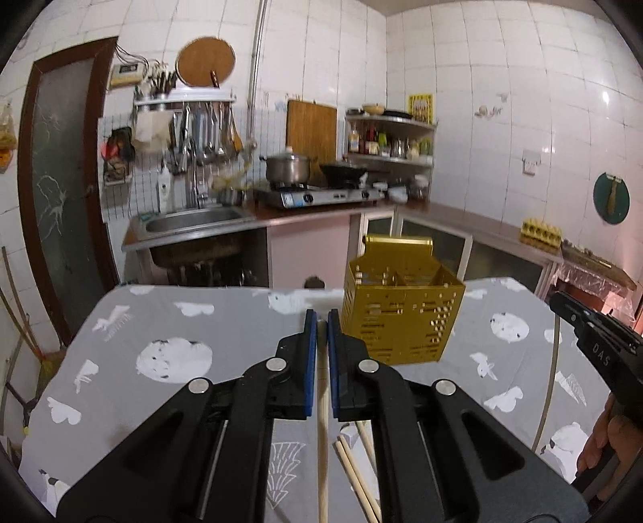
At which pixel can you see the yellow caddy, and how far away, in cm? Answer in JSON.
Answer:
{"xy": [401, 318], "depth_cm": 29.3}

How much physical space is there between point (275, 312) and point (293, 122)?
1.500 metres

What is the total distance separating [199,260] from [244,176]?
2.305 feet

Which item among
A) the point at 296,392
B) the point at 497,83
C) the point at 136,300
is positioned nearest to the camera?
the point at 296,392

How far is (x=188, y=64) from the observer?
0.950 meters

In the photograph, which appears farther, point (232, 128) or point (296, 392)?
point (232, 128)

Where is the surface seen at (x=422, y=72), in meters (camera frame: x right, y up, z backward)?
(0.897, 1.623, -1.611)

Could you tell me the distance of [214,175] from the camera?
1.304m

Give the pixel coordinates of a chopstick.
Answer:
(323,422)

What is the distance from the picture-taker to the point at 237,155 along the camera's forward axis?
1.357m

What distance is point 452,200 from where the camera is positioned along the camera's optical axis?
1779 millimetres

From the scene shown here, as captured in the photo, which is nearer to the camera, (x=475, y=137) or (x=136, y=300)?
(x=136, y=300)

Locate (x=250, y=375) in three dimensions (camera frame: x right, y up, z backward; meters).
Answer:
(-0.022, -0.037, -0.070)

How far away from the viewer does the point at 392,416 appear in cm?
5.1

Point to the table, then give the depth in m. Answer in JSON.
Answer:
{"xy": [201, 321], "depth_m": 0.376}

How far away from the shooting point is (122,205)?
103.9 cm

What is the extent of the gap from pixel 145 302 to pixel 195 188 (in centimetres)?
101.5

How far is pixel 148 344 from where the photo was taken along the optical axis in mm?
297

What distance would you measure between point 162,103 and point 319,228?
112.0 centimetres

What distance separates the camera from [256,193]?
4.398ft
